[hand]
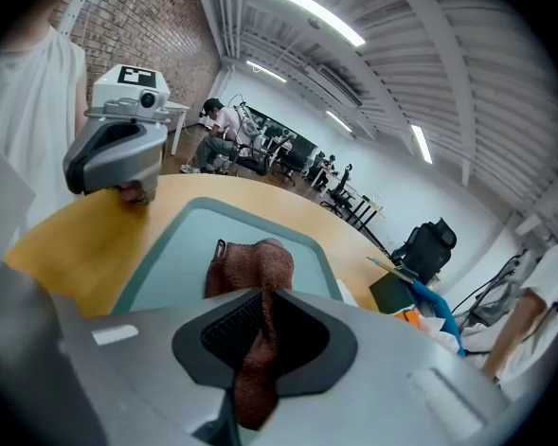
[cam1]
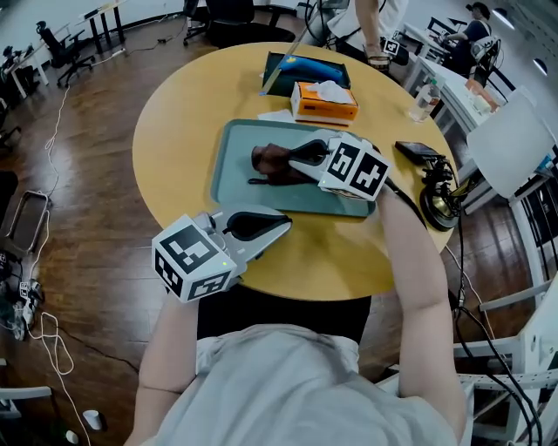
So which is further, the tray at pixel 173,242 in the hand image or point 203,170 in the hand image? point 203,170 in the hand image
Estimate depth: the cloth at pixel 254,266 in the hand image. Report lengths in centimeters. 13
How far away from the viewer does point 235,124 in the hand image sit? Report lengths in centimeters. 139
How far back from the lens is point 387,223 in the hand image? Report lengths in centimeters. 319
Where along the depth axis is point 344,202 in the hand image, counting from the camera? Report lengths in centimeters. 316
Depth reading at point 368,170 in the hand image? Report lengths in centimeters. 383
